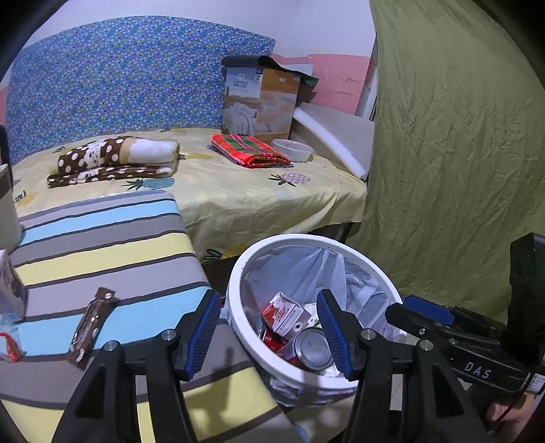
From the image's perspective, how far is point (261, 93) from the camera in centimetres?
92.1

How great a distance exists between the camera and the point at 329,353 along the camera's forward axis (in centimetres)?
19.3

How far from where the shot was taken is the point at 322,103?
1.107 m

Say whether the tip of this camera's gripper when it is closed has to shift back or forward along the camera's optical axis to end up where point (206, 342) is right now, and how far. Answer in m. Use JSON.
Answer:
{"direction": "back", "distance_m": 0.046}

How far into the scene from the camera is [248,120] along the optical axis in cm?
106.3

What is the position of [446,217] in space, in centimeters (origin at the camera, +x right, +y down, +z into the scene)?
(78.8, -9.5, 69.3)

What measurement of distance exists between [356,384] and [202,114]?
153.1 centimetres

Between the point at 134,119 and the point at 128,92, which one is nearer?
the point at 128,92

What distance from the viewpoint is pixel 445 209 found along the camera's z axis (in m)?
0.688

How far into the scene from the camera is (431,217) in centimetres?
74.1

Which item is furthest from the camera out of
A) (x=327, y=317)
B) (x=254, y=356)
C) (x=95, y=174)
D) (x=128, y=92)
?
(x=128, y=92)

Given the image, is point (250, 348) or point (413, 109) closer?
point (250, 348)

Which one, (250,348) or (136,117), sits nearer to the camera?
(250,348)

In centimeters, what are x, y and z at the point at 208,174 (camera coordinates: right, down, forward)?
(-20.7, -21.7, 66.0)

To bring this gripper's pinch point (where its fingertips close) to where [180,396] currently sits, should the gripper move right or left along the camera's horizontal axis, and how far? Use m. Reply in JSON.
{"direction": "left", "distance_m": 0.028}

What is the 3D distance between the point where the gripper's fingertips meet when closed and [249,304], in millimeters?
169

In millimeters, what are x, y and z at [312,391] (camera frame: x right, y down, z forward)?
(38, 138, 151)

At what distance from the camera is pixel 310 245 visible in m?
0.338

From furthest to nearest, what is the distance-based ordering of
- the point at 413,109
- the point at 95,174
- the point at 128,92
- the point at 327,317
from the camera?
the point at 128,92 > the point at 413,109 > the point at 95,174 > the point at 327,317

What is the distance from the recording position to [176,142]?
2.143 ft

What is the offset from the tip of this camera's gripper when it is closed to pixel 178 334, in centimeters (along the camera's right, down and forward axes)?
(-3.7, 0.4, -5.7)

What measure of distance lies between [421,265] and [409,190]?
366 mm

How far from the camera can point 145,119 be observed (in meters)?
0.983

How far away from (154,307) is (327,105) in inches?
53.33

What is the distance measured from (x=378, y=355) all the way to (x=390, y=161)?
3.260ft

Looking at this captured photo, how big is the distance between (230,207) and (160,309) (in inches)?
16.24

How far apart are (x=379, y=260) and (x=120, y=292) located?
1.043 meters
